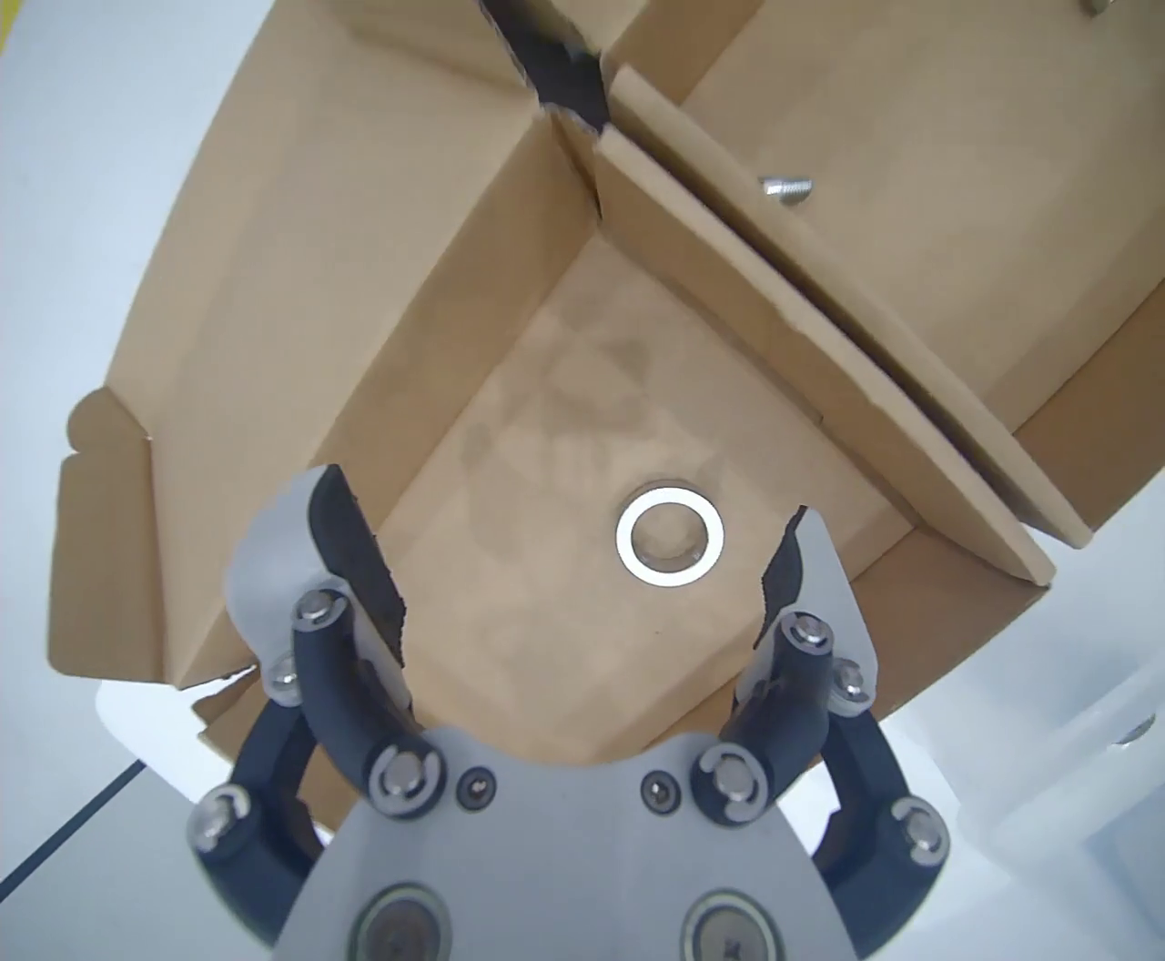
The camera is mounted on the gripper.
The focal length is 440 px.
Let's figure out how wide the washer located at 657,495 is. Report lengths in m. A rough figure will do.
0.05
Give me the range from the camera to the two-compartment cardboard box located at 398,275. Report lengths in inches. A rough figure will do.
6
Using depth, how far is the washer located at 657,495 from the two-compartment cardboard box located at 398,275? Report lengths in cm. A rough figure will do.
14
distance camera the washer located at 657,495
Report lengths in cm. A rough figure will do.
20
